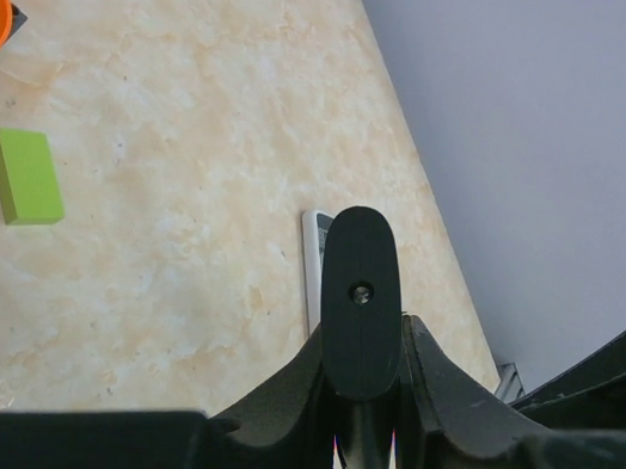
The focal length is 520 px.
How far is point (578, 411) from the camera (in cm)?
21.2
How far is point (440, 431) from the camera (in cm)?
8.0
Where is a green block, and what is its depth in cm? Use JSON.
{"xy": [17, 147], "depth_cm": 27.5}
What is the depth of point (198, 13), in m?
0.446
